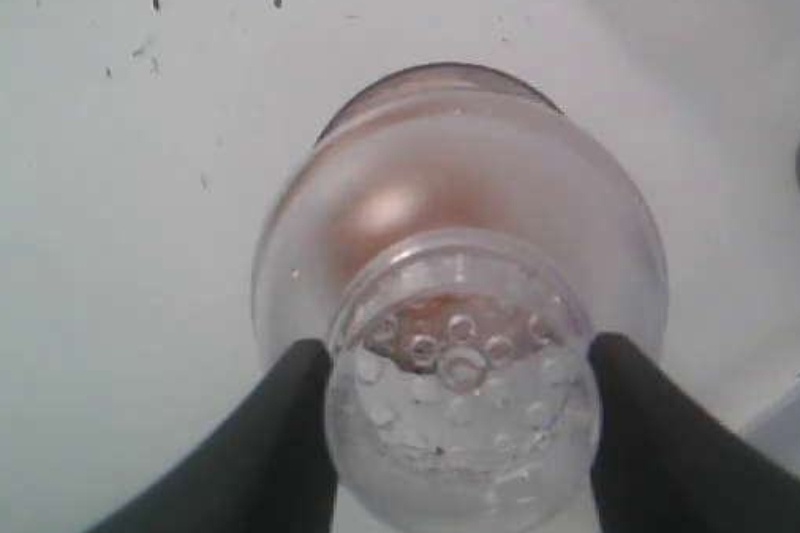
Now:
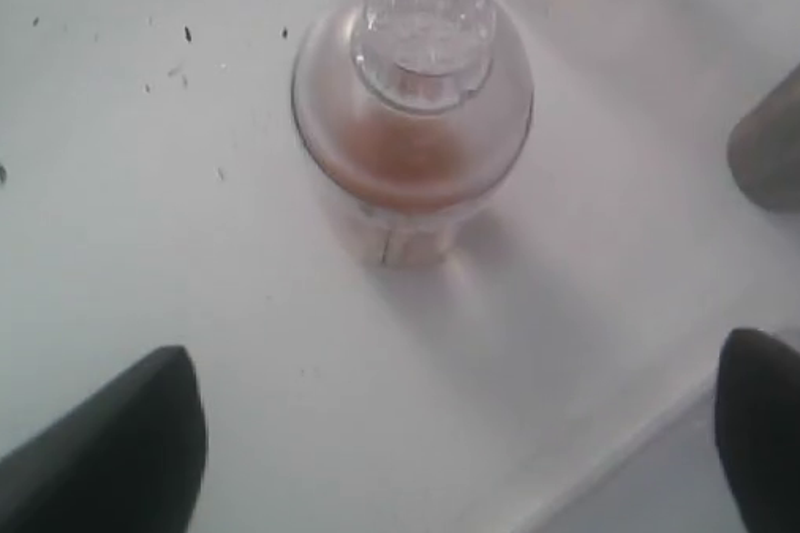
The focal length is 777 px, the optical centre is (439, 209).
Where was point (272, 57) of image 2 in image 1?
[263, 32]
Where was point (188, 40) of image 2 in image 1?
[156, 7]
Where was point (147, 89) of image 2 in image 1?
[108, 73]
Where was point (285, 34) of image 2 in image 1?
[278, 1]
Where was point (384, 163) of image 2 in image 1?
hidden
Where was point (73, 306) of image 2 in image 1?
[34, 346]
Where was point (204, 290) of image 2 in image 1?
[189, 325]
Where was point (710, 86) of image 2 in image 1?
[784, 73]
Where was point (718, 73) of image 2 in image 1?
[795, 56]
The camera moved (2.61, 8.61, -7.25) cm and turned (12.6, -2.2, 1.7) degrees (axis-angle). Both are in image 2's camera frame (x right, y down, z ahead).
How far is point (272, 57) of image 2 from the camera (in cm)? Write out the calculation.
Same point in image 1: (263, 32)
Lens distortion: small
With the camera's turn undone = (263, 32) rotated by (-12.6, 2.2, -1.7) degrees = (296, 211)
Parallax in y = 211 − 57 = 154 px
Pixels from centre = 211 − 209 = 2 px
Depth = (focal length × move down − pixels from centre × move ahead) / parallax = (777 × 8.61 − 2 × (-7.25)) / 154 = (6689.97 − (-14.5)) / 154 = 6704.47 / 154 = 43.5 cm
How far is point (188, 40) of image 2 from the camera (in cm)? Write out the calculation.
Same point in image 1: (156, 7)
Lens distortion: small
With the camera's turn undone = (156, 7) rotated by (-12.6, 2.2, -1.7) degrees = (194, 191)
Parallax in y = 191 − 40 = 151 px
Pixels from centre = 191 − 209 = -18 px
Depth = (focal length × move down − pixels from centre × move ahead) / parallax = (777 × 8.61 − (-18) × (-7.25)) / 151 = (6689.97 − 130.5) / 151 = 6559.47 / 151 = 43.4 cm
